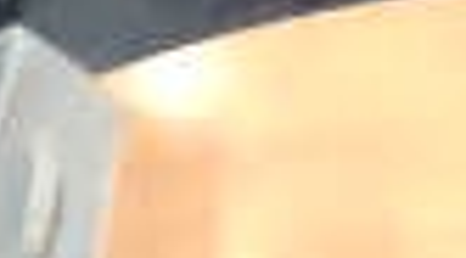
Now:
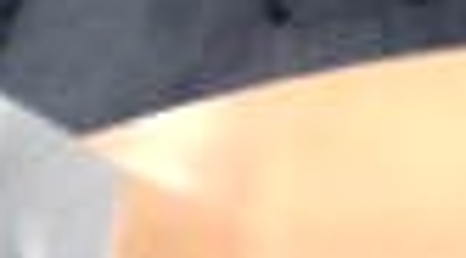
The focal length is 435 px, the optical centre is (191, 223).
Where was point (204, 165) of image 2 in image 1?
[204, 94]
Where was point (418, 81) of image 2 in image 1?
[381, 19]
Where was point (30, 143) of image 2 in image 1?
[48, 66]
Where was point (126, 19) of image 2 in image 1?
out of view
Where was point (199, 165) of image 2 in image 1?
[199, 94]
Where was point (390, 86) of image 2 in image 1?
[357, 24]
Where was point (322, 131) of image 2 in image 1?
[297, 62]
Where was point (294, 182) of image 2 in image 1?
[272, 103]
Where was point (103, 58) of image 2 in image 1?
[113, 28]
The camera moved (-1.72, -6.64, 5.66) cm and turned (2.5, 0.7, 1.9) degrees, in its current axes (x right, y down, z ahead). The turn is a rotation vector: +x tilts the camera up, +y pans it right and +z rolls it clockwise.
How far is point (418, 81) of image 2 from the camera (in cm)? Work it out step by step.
In image 1: (381, 19)
Lens distortion: too large to triangulate
Depth by eye ≈ 32.4 cm
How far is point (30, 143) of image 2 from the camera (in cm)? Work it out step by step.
In image 1: (48, 66)
Lens distortion: too large to triangulate
Depth by eye ≈ 35.8 cm
